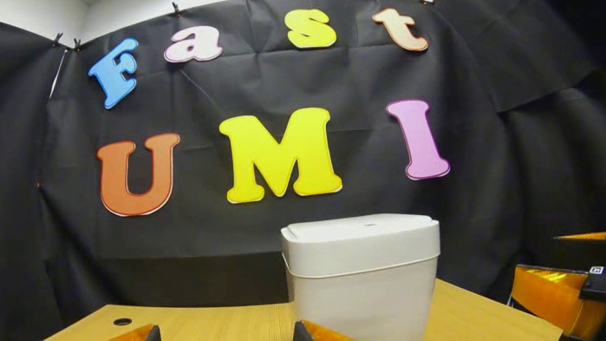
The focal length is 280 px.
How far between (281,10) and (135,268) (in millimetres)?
1214

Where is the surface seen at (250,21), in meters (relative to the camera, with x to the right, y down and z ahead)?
(-0.159, -0.686, 0.954)

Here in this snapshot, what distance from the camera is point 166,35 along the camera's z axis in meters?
0.917

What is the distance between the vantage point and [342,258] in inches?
10.35

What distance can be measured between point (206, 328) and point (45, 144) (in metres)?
0.900

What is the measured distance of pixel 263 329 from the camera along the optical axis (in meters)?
0.509

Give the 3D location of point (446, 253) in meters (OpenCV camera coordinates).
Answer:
(0.485, 0.274, 0.787)

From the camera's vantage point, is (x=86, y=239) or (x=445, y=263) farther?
(x=445, y=263)

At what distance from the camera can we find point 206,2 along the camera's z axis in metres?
0.996

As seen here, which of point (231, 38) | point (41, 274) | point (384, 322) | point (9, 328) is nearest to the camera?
point (384, 322)

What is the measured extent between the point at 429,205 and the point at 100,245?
104.8 centimetres

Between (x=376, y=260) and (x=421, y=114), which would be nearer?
(x=376, y=260)

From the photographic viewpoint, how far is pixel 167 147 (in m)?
0.788

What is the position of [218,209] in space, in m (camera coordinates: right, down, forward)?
(-0.238, 0.123, 0.746)

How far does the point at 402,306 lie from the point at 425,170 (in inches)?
25.46

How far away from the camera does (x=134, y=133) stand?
2.556ft

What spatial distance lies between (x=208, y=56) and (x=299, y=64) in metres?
0.323

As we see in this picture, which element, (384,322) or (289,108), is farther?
(289,108)

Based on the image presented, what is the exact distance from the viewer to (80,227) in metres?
0.641

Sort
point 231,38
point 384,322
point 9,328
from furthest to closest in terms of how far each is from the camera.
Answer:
point 231,38
point 9,328
point 384,322

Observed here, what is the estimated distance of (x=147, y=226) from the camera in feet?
2.300

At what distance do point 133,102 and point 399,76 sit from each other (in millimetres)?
939

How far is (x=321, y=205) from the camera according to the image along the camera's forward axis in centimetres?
78.2
